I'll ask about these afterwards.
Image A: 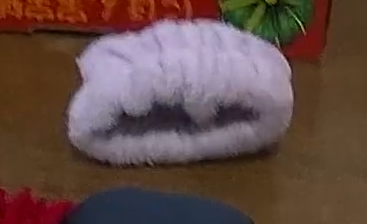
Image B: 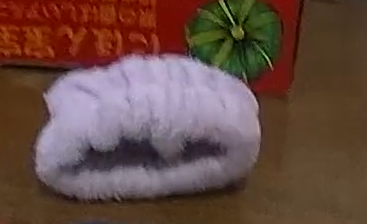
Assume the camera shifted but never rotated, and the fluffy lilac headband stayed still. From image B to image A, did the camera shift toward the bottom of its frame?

yes

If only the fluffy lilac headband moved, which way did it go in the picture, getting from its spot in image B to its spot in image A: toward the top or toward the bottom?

toward the top

